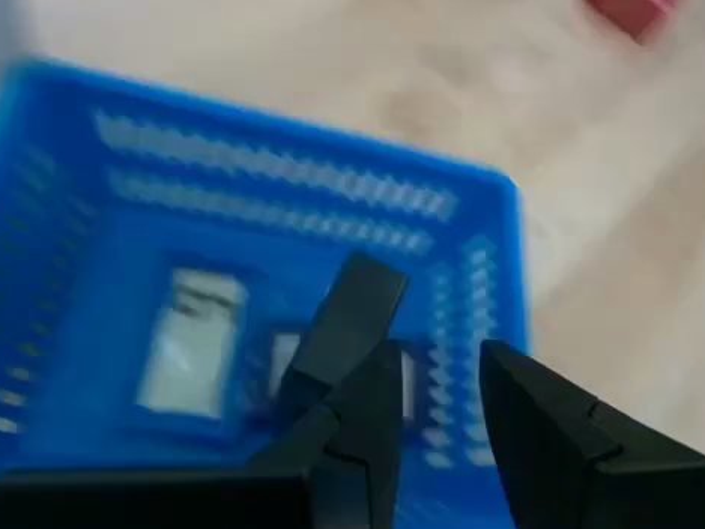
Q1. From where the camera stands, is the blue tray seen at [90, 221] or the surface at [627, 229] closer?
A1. The blue tray seen at [90, 221].

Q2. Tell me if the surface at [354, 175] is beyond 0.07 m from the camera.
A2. Yes.

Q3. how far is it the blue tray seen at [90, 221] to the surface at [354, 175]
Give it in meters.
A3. 0.093 m.

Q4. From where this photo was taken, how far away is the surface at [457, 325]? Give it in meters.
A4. 0.178 m.

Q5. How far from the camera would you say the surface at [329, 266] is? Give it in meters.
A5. 0.197 m.

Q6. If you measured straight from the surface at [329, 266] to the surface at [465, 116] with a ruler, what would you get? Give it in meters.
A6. 0.116 m.

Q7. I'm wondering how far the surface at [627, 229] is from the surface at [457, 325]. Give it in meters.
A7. 0.134 m.

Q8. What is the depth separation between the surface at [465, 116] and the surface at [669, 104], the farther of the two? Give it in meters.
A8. 0.051 m.

